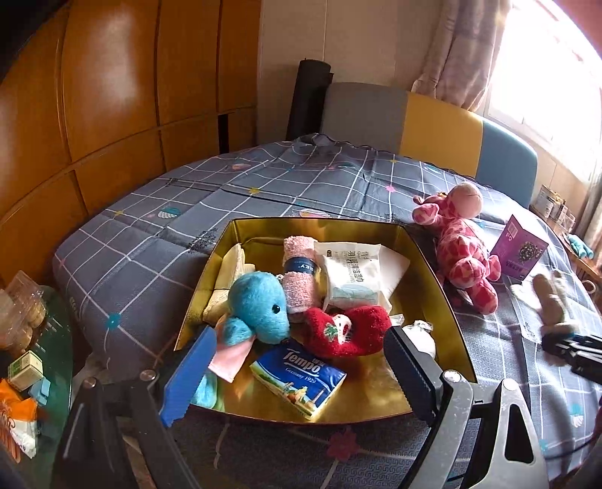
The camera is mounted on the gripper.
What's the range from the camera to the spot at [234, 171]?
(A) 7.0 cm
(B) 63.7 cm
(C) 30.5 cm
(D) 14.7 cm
B

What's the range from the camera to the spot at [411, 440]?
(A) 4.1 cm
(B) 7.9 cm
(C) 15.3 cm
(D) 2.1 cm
C

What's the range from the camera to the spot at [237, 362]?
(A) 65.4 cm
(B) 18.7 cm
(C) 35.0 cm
B

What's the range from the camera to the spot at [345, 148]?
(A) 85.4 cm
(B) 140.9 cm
A

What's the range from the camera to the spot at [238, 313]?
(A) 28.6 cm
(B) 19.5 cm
B

